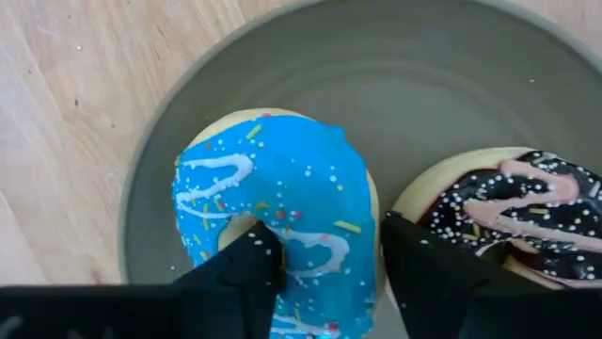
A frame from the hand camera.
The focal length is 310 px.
Is the chocolate donut @ column 509, row 212 less than 3 cm from the gripper's fingertips? (Y/N)
Answer: N
What's the distance to the blue-iced donut @ column 281, row 221 from the camera position (centimetres)?
Answer: 8.7 cm from the camera.
Determine how far the end effector tips are from the grey plate @ column 451, row 65. Measure in centimetres.
Answer: The gap is 8.0 cm.
how far up or down should you move the gripper, in its own frame, to line up on the blue-iced donut @ column 281, row 221 (centimetres)?
Answer: 1.2 cm up in the wrist view.
